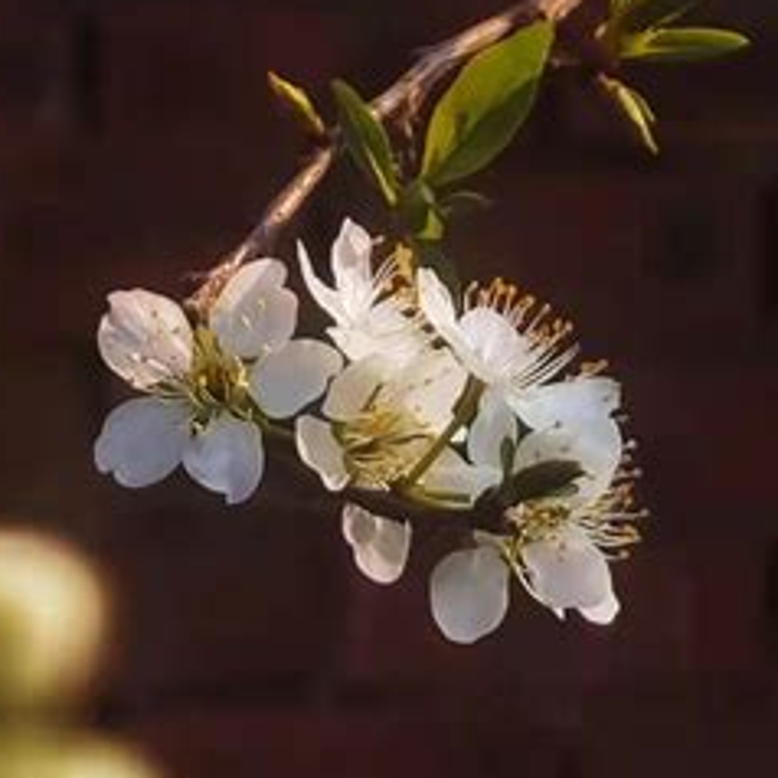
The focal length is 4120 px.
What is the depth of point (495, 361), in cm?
45.8
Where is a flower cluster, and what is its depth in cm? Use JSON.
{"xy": [390, 420], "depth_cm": 46.4}
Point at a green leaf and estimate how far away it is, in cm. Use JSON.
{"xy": [485, 106], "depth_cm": 44.6}
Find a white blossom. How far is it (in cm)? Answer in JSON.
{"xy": [207, 380], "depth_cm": 46.6}
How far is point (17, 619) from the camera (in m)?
0.68
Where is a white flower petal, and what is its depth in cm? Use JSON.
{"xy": [570, 403], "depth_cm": 46.9}
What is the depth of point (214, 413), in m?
0.47
